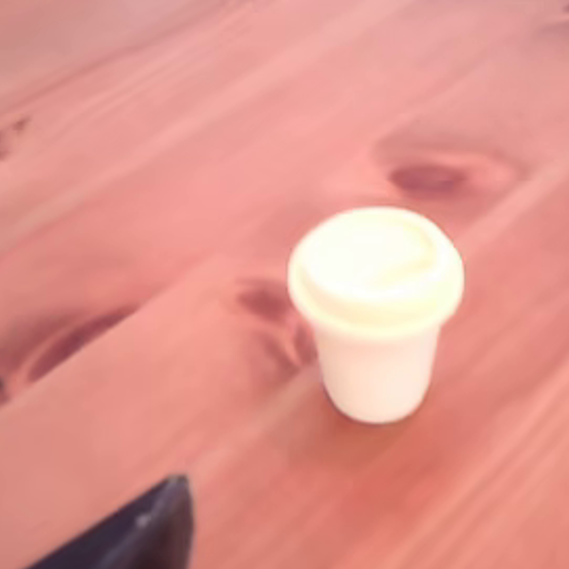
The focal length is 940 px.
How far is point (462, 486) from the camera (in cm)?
20.8
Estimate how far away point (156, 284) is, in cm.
25.2
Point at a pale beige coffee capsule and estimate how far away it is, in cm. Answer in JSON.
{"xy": [374, 276], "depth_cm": 19.3}
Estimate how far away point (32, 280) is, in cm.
25.3
